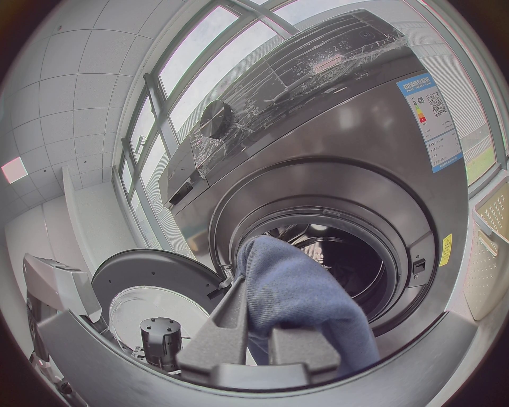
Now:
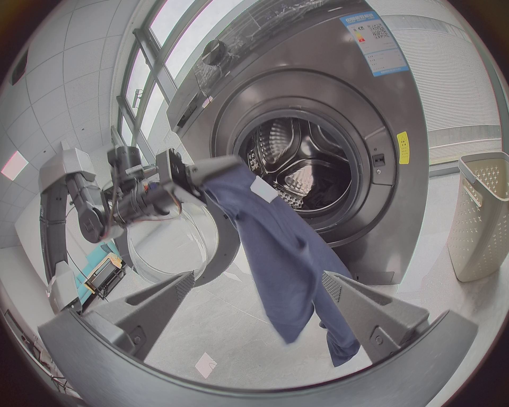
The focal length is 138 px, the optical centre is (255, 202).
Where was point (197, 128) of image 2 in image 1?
[193, 212]
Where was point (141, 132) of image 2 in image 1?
[140, 178]
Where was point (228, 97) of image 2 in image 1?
[233, 186]
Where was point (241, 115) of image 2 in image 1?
[250, 211]
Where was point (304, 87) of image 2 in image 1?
[343, 187]
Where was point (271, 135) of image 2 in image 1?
hidden
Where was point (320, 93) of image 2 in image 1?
[364, 195]
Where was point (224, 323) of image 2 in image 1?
out of view
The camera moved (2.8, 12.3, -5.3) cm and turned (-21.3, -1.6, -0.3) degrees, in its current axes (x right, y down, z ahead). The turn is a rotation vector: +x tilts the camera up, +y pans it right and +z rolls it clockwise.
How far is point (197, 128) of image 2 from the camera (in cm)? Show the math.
Same point in image 1: (193, 212)
Lens distortion: too large to triangulate
Estimated depth ≈ 34.1 cm
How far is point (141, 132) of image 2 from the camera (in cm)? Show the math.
Same point in image 1: (140, 178)
Lens distortion: too large to triangulate
Estimated depth ≈ 189.0 cm
